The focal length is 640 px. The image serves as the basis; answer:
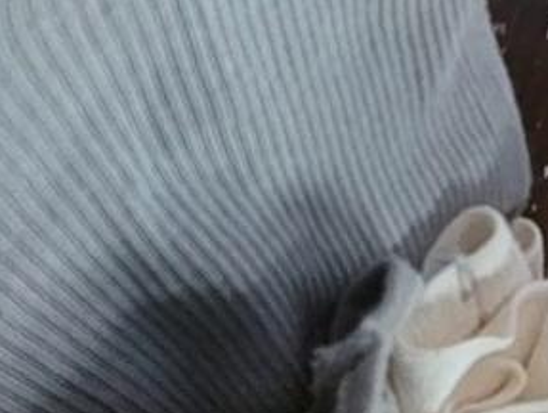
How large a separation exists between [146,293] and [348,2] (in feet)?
0.148

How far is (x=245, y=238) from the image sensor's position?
0.259 ft

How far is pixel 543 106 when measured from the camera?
5.90 inches

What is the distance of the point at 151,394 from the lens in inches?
2.80

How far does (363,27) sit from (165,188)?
1.47 inches

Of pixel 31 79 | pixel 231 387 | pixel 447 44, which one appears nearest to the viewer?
pixel 31 79

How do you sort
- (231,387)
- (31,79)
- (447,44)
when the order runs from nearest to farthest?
(31,79) < (231,387) < (447,44)

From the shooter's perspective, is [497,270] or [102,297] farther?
[497,270]

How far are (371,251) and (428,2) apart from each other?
0.132ft

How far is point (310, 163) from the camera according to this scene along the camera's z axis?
0.280 feet

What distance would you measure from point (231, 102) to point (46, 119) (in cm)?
2.3

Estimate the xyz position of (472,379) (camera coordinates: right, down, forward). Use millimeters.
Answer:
(30, 27, 93)

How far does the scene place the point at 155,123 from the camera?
6.5 cm

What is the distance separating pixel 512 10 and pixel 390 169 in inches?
2.16

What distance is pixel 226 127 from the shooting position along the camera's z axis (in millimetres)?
73

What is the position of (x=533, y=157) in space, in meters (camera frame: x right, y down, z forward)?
(0.065, -0.012, 0.152)

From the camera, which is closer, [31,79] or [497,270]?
[31,79]

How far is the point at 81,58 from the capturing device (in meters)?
0.056

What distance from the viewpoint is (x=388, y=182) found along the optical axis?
0.100m

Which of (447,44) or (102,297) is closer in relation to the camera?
(102,297)

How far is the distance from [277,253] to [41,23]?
0.143ft

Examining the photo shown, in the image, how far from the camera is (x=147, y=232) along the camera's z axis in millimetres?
68

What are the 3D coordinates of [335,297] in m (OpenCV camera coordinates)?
(0.009, 0.014, 0.096)
